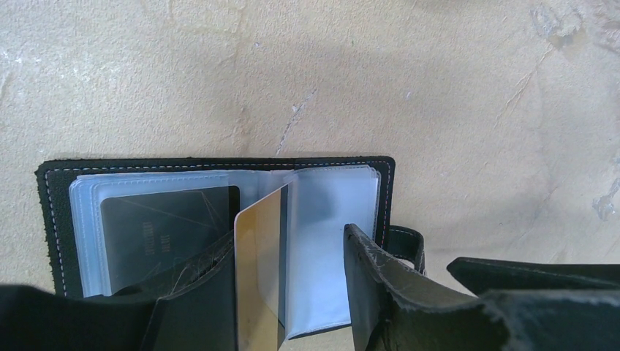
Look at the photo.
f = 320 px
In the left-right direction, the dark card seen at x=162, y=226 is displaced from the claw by 5.7 cm left.
